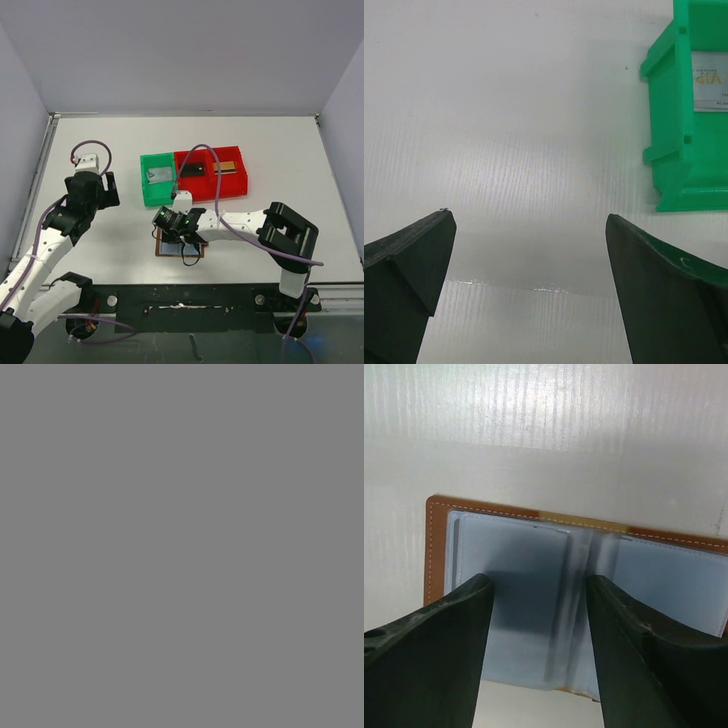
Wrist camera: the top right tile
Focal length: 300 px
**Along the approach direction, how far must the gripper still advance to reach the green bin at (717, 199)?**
About 0.076 m.

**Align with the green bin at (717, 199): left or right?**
Right.

